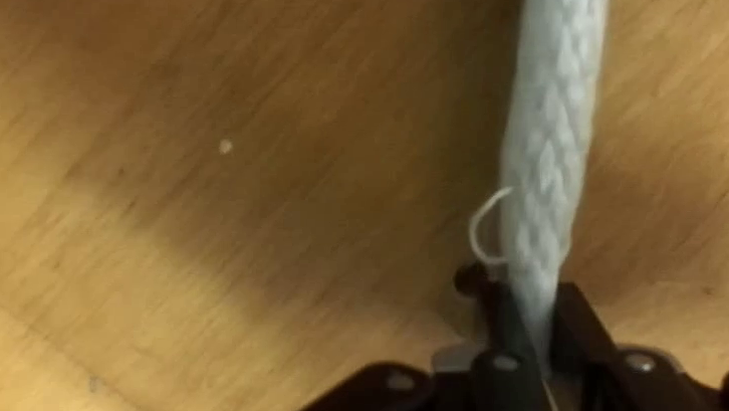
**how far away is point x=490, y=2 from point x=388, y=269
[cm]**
roughly 6.4 centimetres

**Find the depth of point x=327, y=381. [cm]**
roughly 18.2 centimetres

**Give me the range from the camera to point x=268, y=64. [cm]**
roughly 16.4 centimetres

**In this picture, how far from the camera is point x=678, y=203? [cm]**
roughly 16.9 centimetres

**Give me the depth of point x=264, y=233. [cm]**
roughly 17.3 centimetres

